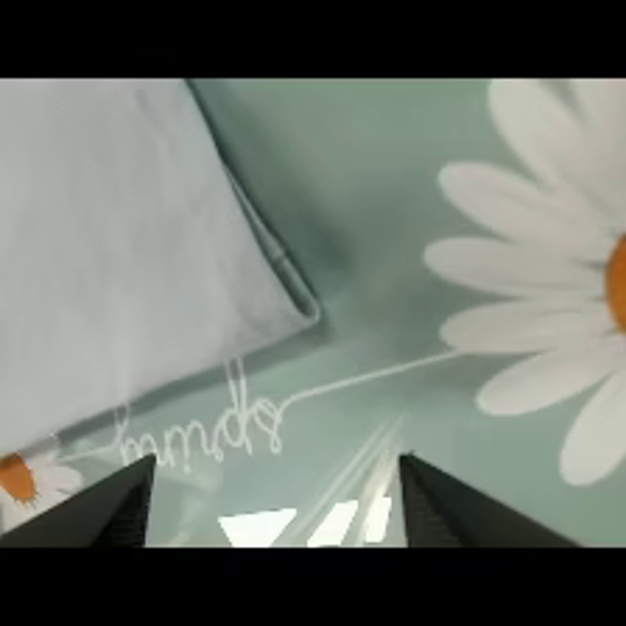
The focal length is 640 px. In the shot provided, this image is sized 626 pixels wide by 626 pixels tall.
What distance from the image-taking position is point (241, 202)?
19.6 cm

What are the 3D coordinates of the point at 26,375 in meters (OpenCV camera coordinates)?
(-0.117, 0.013, 0.305)

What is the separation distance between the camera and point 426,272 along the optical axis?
0.170 metres

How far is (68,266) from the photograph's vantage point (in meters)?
0.257

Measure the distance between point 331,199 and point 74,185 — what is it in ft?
0.358

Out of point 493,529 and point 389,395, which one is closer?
point 493,529

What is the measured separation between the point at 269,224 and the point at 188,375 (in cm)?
7.5

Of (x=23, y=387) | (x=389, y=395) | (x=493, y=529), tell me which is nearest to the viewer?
(x=493, y=529)

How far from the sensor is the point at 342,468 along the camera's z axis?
218 millimetres

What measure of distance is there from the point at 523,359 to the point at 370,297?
44mm

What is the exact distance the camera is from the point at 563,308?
0.155 meters

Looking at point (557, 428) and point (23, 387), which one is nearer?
point (557, 428)

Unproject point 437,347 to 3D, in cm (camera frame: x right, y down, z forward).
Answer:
(4.6, 0.0, 17.7)

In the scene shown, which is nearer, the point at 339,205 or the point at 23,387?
the point at 339,205

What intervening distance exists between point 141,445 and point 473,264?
0.171 meters

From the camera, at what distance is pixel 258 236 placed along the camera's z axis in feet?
0.648

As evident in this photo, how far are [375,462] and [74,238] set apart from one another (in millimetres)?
142

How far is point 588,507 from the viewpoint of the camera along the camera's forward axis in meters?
0.174

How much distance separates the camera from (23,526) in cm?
14.1

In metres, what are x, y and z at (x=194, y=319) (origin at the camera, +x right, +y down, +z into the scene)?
(-0.028, -0.010, 0.231)

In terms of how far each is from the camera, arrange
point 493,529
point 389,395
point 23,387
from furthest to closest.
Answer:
point 23,387, point 389,395, point 493,529

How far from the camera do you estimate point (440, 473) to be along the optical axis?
177mm

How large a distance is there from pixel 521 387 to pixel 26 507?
29.1 cm
